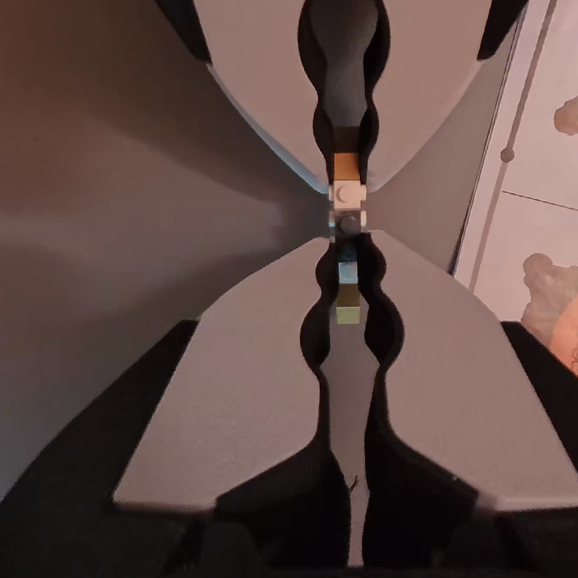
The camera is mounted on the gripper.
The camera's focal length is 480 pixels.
**Question:** Do you think the surface at (356, 224) or the surface at (71, 179) is closer to the camera? Answer in a sentence.
**Answer:** Looking at the surface at (356, 224) and the surface at (71, 179), what sits nearer the lens is the surface at (356, 224).

**Question:** Do you think the surface at (347, 383) or the surface at (449, 336) is closer to the camera? Answer in a sentence.
**Answer:** Looking at the surface at (347, 383) and the surface at (449, 336), what sits nearer the lens is the surface at (449, 336).

**Question:** Do you think the surface at (555, 115) or the surface at (353, 501) is closer to the camera? Answer in a sentence.
**Answer:** Looking at the surface at (555, 115) and the surface at (353, 501), what sits nearer the lens is the surface at (555, 115).

**Question:** Where along the depth axis is the surface at (506, 412), counting from the camera? Answer in a sentence.
**Answer:** The distance between the lens and the surface at (506, 412) is 7.1 centimeters.

